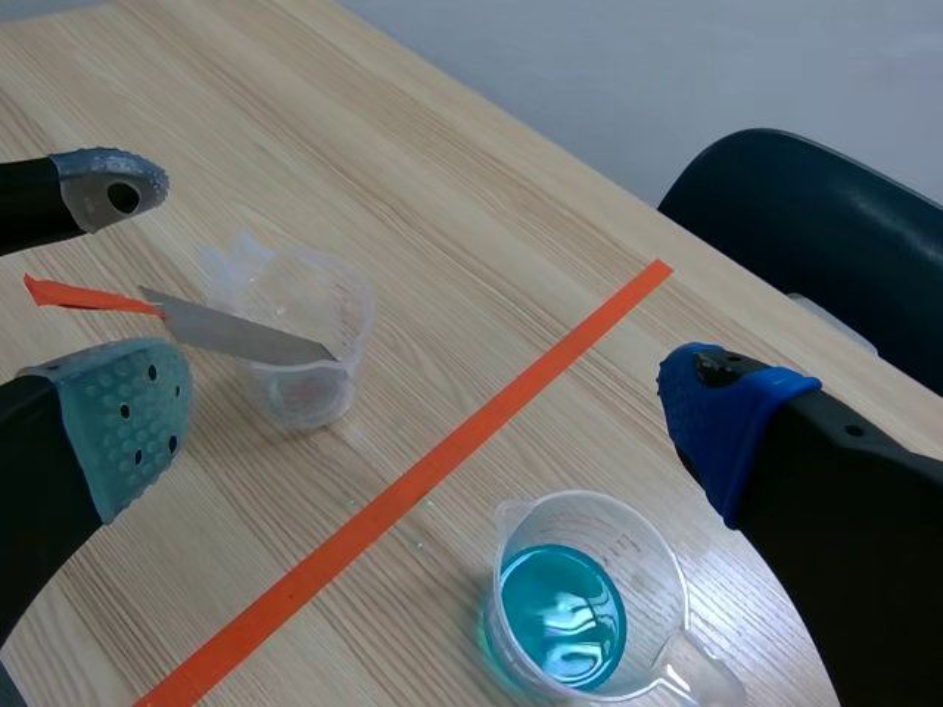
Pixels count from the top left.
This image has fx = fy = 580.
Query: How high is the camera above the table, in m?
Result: 0.351
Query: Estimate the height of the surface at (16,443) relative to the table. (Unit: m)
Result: 0.277
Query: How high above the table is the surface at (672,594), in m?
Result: 0.076
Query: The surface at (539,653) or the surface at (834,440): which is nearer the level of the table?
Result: surface at (539,653)
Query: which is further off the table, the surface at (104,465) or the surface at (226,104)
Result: surface at (104,465)
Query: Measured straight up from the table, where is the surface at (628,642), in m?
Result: 0.031
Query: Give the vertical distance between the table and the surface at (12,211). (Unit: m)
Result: 0.241
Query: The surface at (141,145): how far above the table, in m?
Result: 0.000
